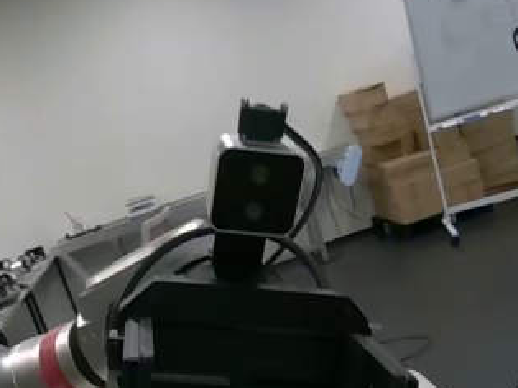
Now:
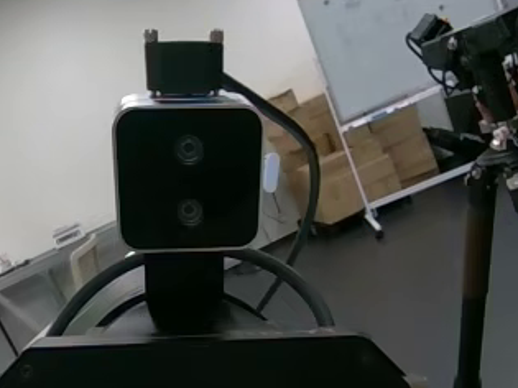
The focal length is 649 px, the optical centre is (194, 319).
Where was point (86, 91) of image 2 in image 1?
[176, 64]
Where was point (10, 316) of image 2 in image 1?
[76, 278]
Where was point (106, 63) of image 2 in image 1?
[199, 38]
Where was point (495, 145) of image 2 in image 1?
out of view
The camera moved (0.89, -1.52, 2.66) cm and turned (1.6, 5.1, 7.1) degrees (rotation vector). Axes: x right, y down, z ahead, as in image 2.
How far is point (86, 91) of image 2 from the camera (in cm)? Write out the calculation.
Same point in image 1: (176, 64)
Lens distortion: small
With the camera's turn undone = (176, 64) rotated by (-1.6, -5.1, -7.1) degrees = (88, 90)
Parallax in x = 88 - 86 = 2 px, too small to triangulate
Estimated depth ~ 485.6 cm
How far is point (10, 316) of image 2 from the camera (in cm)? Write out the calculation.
Same point in image 1: (76, 278)
Lens distortion: small
With the camera's turn undone = (76, 278) rotated by (-1.6, -5.1, -7.1) degrees = (12, 314)
Parallax in x = 12 - 10 = 2 px, too small to triangulate
Estimated depth ~ 485.4 cm
